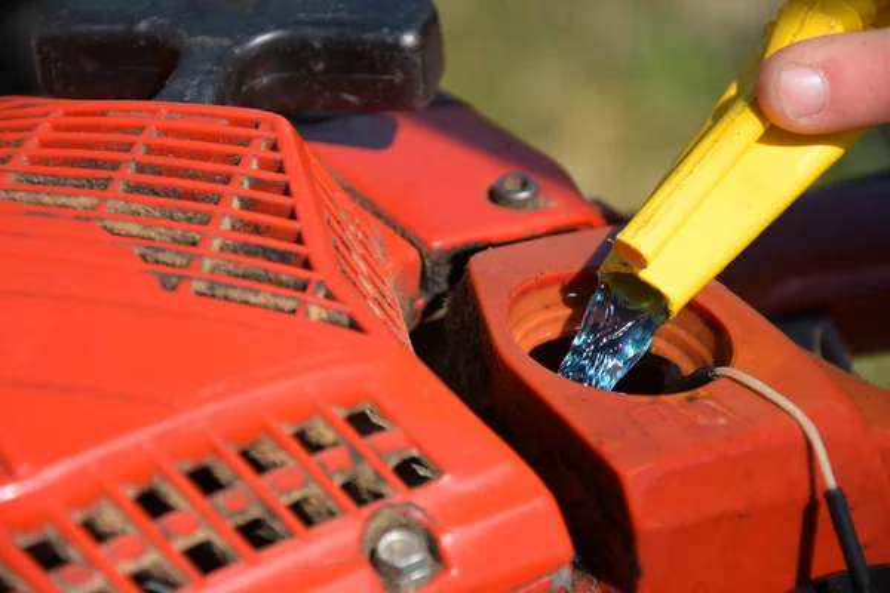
[request] What's the end-to-end length of the fuel tank opening located at (659,365)? Use a full sentence.
[reply] In the real world, the longest dimension of the fuel tank opening located at (659,365) is about 47 mm.
[request] what is distance of the fuel tank opening located at (659,365) to the camera
Use a full sentence.
[reply] From the viewpoint of this photo, the fuel tank opening located at (659,365) is 364 mm away.
[request] Whats the length of the ventilation slot located at (245,295)
Use a full sentence.
[reply] End to end, the ventilation slot located at (245,295) spans about 19 mm.
